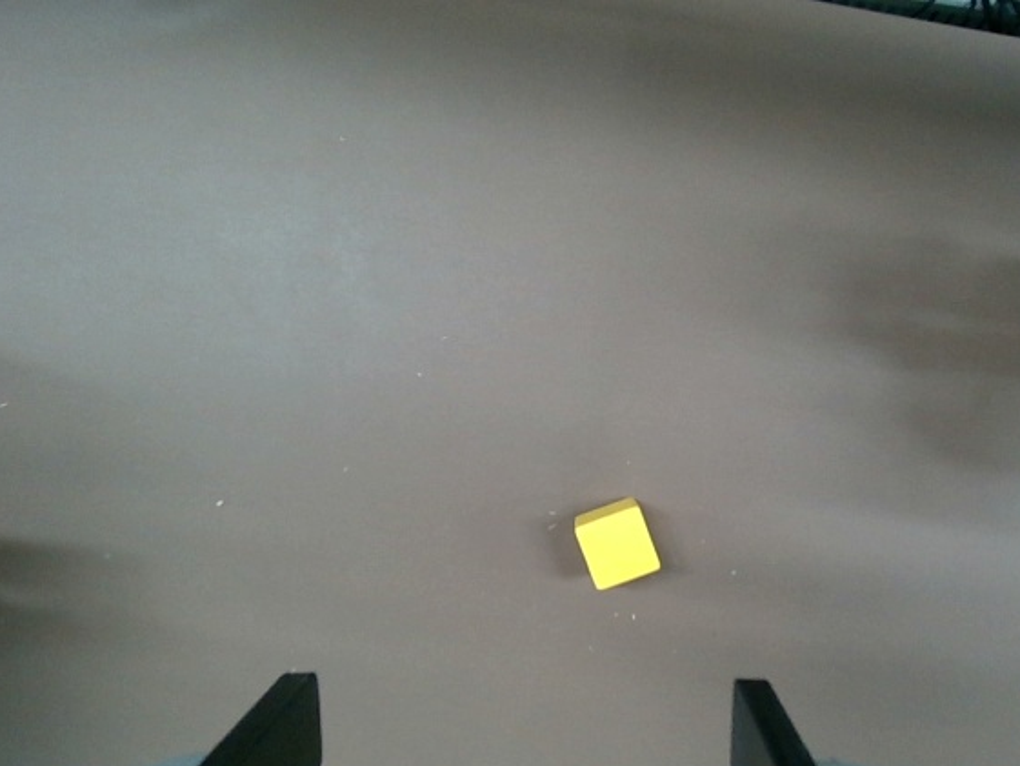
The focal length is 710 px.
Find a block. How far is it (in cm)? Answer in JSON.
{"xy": [617, 544], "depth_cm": 50.7}
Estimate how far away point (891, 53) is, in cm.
53.0
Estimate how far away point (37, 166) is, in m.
0.546
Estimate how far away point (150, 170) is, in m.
0.545
